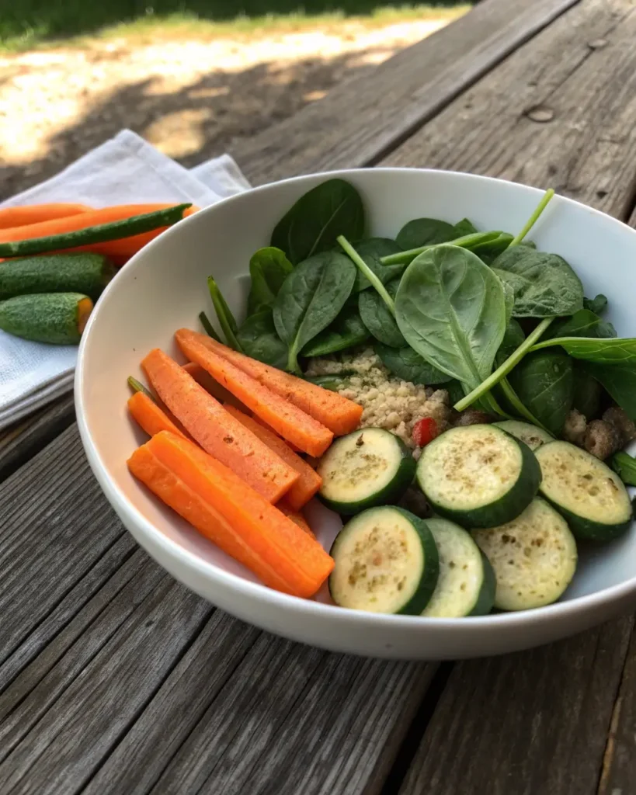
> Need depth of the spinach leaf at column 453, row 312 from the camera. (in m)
It's about 0.452 m away.
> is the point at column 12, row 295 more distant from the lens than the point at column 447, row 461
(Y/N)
Y
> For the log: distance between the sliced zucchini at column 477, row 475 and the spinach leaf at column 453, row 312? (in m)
0.088 m
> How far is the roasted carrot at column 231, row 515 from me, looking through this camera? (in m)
The roasted carrot at column 231, row 515 sits about 0.387 m away.
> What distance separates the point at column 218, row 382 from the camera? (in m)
Maybe 0.457 m.
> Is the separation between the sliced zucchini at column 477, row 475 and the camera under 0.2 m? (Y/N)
N
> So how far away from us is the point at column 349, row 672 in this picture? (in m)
I'd say 0.384 m.
